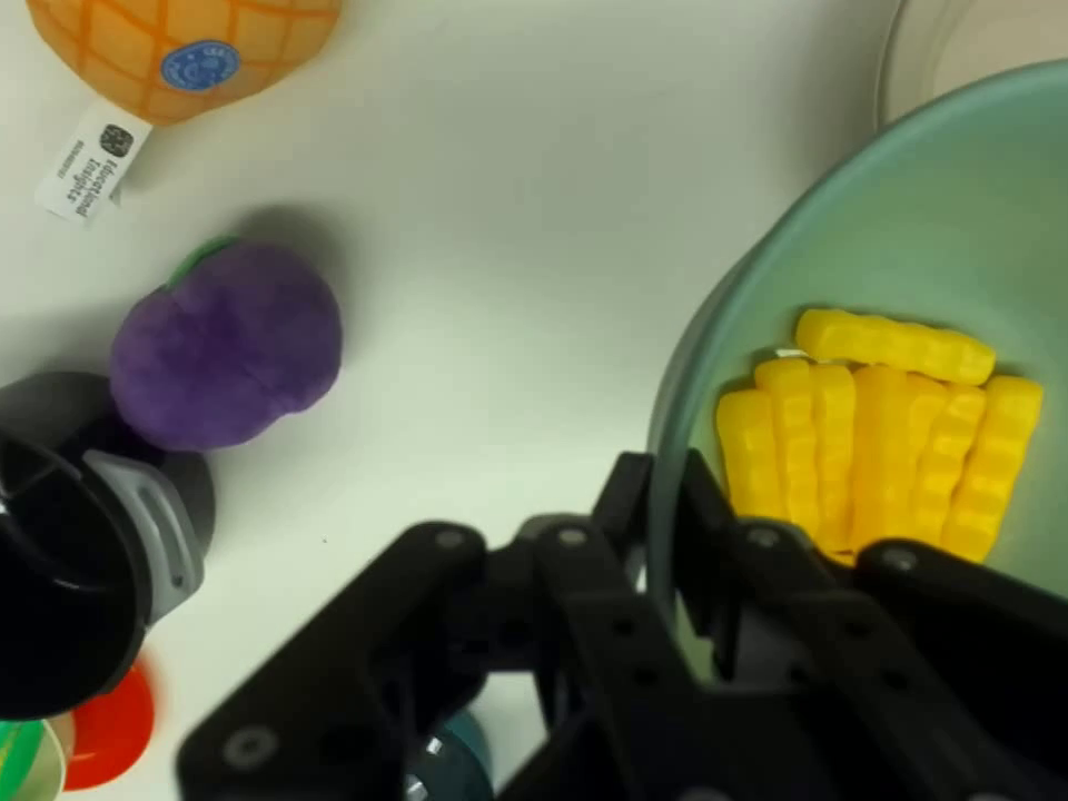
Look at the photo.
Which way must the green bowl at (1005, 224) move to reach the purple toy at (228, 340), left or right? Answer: left
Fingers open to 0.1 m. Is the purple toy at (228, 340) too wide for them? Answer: no
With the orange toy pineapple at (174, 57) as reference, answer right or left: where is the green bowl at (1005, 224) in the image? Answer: right
